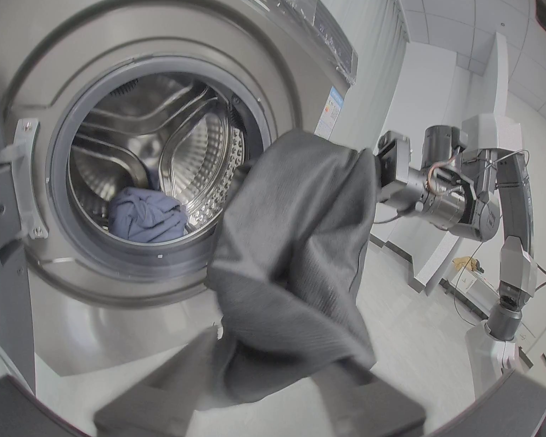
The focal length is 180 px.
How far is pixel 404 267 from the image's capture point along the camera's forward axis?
1885 millimetres

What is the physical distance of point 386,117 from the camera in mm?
1916

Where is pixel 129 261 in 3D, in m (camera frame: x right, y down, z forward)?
(-0.216, 0.063, 0.226)

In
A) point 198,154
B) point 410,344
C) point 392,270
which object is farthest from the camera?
point 392,270

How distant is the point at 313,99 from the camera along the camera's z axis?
303mm

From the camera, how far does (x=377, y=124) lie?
178.5cm

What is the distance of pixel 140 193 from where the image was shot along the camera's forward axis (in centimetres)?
34.6

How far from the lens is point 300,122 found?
31.5 centimetres

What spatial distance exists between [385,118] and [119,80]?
2.591m

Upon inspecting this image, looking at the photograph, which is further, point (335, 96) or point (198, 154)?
point (198, 154)

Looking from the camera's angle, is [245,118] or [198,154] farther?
[198,154]

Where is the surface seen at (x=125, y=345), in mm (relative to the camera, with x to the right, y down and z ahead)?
(-300, 260, 256)

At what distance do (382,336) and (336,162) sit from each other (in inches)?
39.24

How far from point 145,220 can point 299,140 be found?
34.2 cm

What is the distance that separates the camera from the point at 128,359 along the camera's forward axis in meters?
0.280

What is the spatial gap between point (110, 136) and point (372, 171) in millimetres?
511

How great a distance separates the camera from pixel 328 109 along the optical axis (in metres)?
0.344

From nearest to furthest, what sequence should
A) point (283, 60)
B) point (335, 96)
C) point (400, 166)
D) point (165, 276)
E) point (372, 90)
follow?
point (400, 166) → point (283, 60) → point (165, 276) → point (335, 96) → point (372, 90)

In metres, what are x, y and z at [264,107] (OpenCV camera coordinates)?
(-0.010, -0.167, 0.255)

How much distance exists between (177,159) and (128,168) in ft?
0.447

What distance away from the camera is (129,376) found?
10.43 inches

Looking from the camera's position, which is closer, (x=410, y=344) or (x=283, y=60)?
(x=283, y=60)

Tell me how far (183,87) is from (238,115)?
26.9 centimetres
